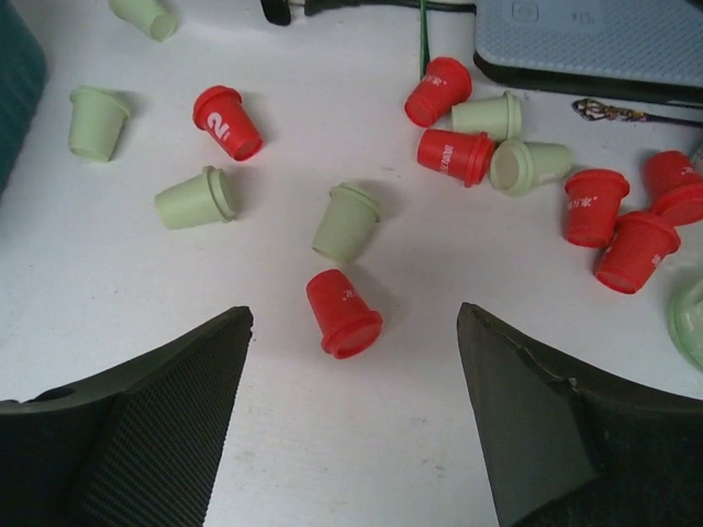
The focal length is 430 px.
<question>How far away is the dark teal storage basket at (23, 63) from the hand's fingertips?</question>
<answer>approx. 12.2 inches</answer>
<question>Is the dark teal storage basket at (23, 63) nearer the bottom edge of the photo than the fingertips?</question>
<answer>no</answer>
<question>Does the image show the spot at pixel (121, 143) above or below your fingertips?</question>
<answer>above</answer>
